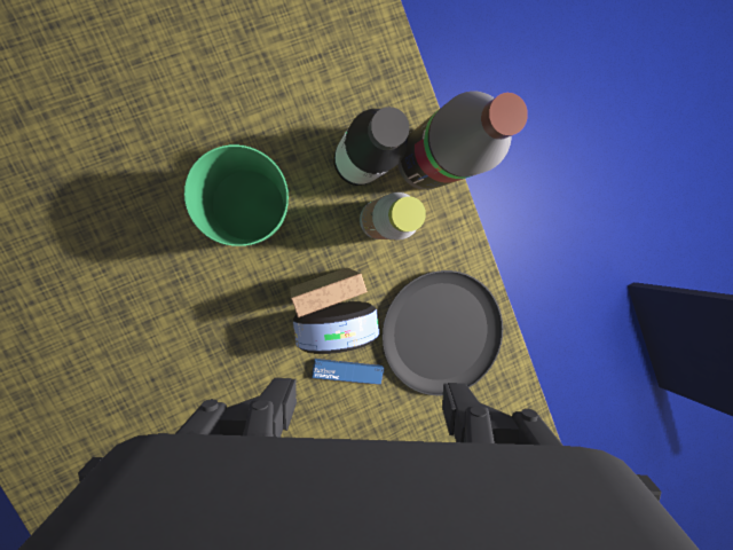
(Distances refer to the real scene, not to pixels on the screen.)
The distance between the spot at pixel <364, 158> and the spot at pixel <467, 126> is 9cm.
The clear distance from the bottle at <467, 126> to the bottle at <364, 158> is 2cm.
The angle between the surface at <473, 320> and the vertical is 90 deg.
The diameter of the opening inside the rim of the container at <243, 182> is 8cm.
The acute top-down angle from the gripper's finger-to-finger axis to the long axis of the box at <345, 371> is 8 deg.
